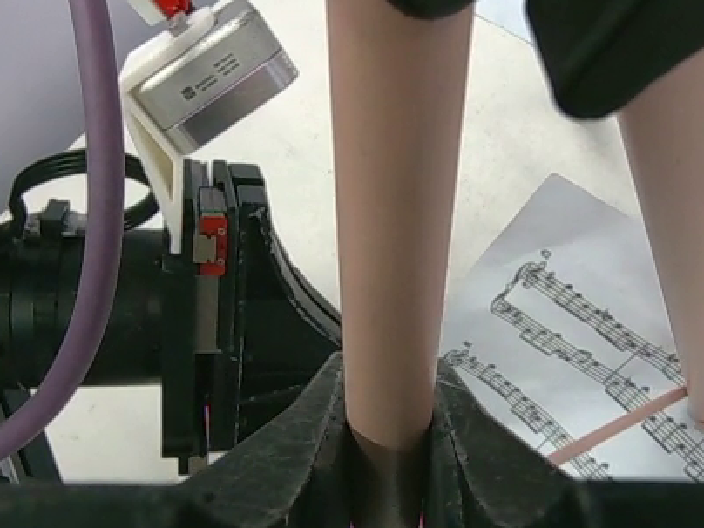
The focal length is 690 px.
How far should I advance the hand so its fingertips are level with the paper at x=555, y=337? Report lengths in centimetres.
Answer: 10.4 cm.
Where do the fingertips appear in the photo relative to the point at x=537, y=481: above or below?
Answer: In the photo, the fingertips are above the point at x=537, y=481.
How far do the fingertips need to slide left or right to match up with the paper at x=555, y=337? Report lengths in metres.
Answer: It's 0.073 m right.
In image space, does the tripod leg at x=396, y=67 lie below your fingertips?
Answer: No.
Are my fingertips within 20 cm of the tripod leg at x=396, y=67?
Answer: Yes.
